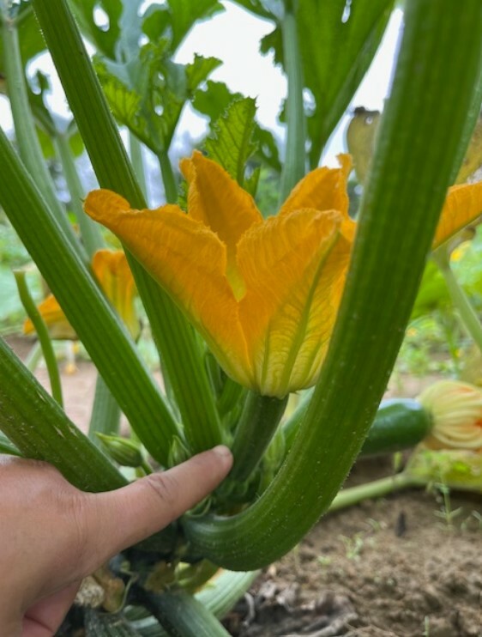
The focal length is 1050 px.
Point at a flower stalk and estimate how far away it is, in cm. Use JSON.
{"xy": [39, 335], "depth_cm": 81.8}
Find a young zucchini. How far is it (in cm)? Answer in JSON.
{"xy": [397, 427], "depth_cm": 88.7}
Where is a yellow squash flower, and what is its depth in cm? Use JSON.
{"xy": [111, 286], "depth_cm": 86.2}
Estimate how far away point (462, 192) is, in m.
0.621
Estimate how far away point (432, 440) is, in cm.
94.3
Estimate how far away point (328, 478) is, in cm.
62.7
